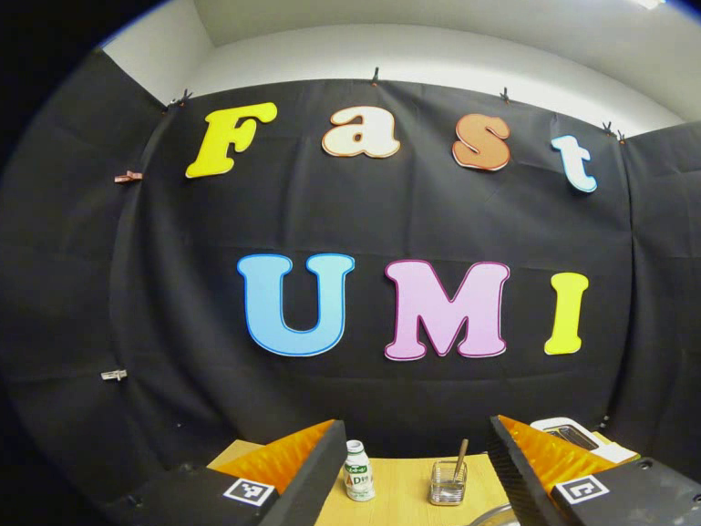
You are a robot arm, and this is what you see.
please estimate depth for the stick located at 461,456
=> 472 millimeters
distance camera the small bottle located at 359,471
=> 447 millimeters
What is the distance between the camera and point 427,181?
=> 827 millimeters
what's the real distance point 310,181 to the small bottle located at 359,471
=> 863 millimeters
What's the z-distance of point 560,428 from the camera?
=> 445 millimeters
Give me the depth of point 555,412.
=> 648 millimeters
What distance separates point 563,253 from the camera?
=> 745 millimeters
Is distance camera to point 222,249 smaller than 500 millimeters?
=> no
